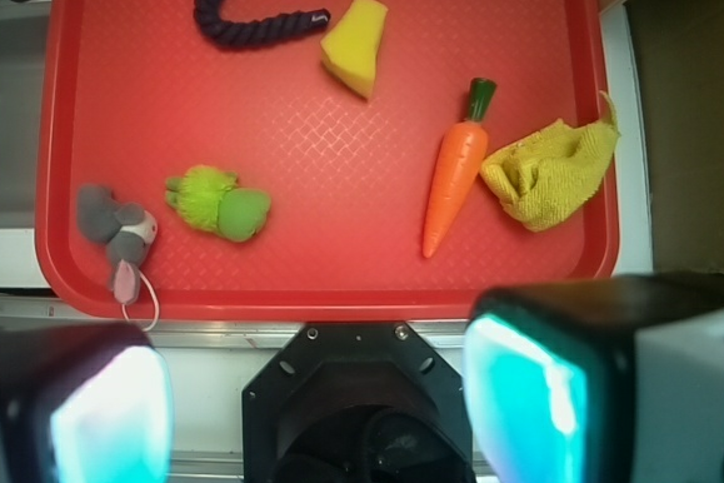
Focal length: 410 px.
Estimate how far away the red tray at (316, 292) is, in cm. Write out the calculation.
True span ≈ 40.2 cm
Edge pixels: (43, 115), (597, 115)
Span in the image = 597 - 43 = 554 px
Depth = focal length · true span / span in the image = 410 · 40.2 / 554 = 29.8 cm
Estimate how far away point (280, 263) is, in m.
0.290
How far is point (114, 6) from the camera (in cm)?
30.2
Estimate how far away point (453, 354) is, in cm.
28.5
